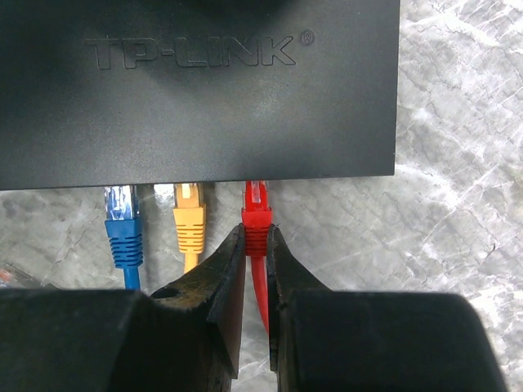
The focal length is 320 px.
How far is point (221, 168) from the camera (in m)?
0.128
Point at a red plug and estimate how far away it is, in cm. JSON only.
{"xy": [257, 212], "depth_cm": 14.2}
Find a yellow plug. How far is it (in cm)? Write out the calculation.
Location: (189, 210)
Edge pixels: (176, 227), (204, 227)
Apparent size = 204 - 176 = 28 px
True size ~ 1.3 cm
Depth = focal length * true size / apparent size = 320 * 1.3 / 28 = 14.9 cm
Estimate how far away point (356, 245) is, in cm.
16.3
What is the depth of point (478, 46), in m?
0.149
